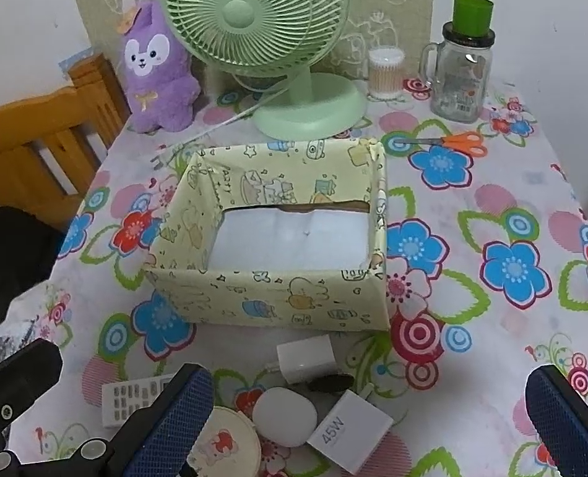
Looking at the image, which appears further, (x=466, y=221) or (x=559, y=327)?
(x=466, y=221)

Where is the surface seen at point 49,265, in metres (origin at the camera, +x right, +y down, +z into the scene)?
(-0.629, 0.057, 0.822)

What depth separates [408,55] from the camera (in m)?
0.567

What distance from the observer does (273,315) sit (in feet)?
1.045

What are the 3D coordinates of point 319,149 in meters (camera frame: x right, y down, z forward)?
(0.023, -0.086, 0.359)

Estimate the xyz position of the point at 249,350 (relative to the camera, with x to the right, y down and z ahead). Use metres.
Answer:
(-0.044, 0.104, 0.345)

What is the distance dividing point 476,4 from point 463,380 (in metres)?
0.436

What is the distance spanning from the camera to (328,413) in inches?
10.80

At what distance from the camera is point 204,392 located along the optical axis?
0.107 m

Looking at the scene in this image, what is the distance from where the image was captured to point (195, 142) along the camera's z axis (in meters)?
0.564

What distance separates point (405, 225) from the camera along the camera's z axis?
40.1 centimetres

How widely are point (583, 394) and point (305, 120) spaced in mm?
478

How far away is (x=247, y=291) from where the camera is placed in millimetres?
289

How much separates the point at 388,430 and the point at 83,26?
0.759 meters

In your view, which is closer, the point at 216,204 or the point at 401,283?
the point at 401,283

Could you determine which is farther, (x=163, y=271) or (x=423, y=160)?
(x=423, y=160)

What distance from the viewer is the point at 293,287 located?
0.277m

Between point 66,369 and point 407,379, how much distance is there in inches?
14.57

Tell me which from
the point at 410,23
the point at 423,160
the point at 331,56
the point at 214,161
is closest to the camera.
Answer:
the point at 214,161

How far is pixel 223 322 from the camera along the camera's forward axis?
13.74 inches

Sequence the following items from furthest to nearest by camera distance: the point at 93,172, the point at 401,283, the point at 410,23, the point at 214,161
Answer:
the point at 93,172
the point at 410,23
the point at 214,161
the point at 401,283

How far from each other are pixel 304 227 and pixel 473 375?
9.03 inches

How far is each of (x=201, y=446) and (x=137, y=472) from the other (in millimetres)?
224
